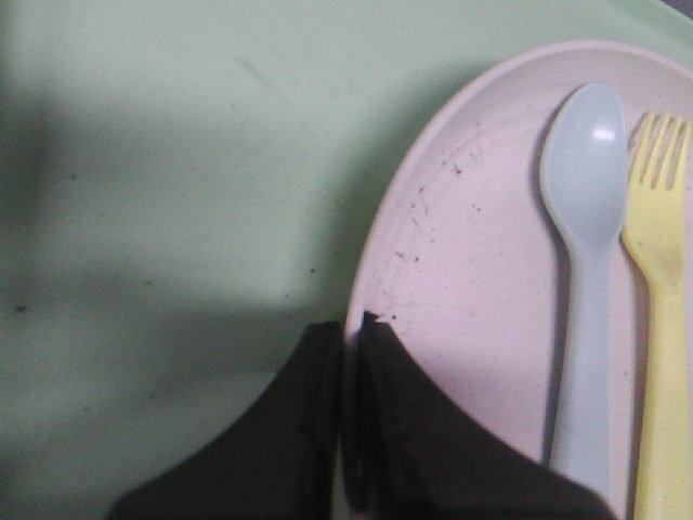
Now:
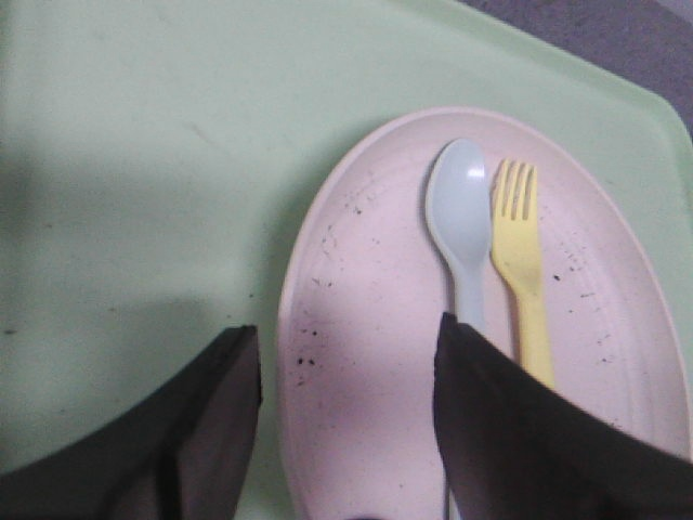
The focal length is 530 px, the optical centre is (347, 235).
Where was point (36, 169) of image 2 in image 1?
[56, 108]
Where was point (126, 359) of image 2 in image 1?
[163, 344]
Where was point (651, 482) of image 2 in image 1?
on the gripper
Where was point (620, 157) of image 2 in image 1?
out of view
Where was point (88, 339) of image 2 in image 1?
[117, 319]
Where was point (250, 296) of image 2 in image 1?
[314, 271]
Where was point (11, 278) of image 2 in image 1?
[23, 241]
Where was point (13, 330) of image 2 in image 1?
[24, 306]
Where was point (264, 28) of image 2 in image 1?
out of view
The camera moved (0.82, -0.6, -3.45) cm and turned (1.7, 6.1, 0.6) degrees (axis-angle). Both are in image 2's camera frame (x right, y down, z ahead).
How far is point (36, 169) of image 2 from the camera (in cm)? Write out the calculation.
Same point in image 1: (56, 108)
Lens distortion: small
With the camera's turn undone = (56, 108) rotated by (-1.7, -6.1, -0.6) degrees = (-21, 120)
Shift in x = -21 - 36 = -57 px
Pixels from centre = -21 - 347 = -368 px
Depth = (focal length * move right - pixels from centre * move ahead) / shift = (530 * 0.82 - (-368) * (-3.45)) / (-57) = (434.6 - 1269.6) / (-57) = -835 / (-57) = 14.6 cm
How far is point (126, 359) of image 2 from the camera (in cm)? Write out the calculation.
Same point in image 1: (163, 344)
Lens distortion: small
With the camera's turn undone = (163, 344) rotated by (-1.7, -6.1, -0.6) degrees = (97, 368)
Shift in x = 97 - 126 = -29 px
Pixels from centre = 97 - 347 = -250 px
Depth = (focal length * move right - pixels from centre * move ahead) / shift = (530 * 0.82 - (-250) * (-3.45)) / (-29) = (434.6 - 862.5) / (-29) = -427.9 / (-29) = 14.8 cm
